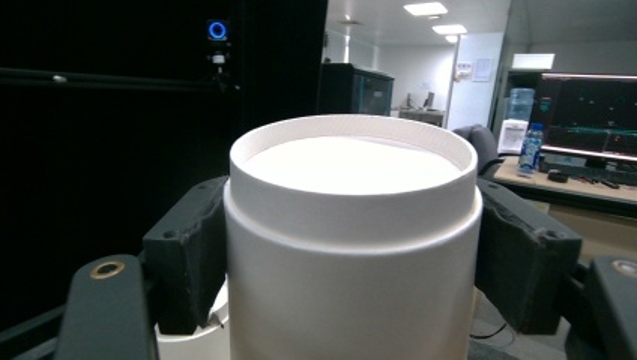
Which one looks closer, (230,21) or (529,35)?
(230,21)

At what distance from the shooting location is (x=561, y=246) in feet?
0.217

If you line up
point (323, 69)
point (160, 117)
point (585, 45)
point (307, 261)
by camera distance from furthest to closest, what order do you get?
point (585, 45) → point (323, 69) → point (160, 117) → point (307, 261)

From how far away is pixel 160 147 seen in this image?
1.166 m

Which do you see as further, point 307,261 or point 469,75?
point 469,75

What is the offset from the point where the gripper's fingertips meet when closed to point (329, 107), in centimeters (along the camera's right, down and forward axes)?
(4.2, -31.1, 126.2)

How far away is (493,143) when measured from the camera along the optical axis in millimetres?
3230

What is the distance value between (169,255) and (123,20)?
1.219 m

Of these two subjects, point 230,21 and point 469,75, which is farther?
point 469,75

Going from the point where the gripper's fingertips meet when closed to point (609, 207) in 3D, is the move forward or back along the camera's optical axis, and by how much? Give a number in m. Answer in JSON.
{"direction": "forward", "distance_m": 0.708}

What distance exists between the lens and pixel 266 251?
6.7cm

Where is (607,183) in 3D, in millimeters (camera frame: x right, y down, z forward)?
(1065, 15, 1190)

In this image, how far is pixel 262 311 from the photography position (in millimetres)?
72

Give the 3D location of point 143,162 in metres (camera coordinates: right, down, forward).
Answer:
(-0.601, -0.058, 1.122)

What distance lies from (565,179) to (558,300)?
141.2 centimetres

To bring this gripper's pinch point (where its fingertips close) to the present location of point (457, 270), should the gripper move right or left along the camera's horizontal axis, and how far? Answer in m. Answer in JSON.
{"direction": "right", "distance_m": 0.022}

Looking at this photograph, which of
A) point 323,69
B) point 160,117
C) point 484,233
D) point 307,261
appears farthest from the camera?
point 323,69

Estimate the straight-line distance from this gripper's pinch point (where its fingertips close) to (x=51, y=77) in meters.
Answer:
1.061

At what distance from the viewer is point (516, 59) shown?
4606 mm

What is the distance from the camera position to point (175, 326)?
7.2 centimetres

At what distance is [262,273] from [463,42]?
559.0cm

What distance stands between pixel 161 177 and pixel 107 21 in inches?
20.44

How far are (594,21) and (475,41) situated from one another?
1381mm

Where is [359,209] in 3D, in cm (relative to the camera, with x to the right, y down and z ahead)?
(0.8, 0.5, 6.1)

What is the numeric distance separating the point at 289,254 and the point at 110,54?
47.39 inches

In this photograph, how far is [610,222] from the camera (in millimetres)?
1127

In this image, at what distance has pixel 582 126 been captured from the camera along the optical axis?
55.30 inches
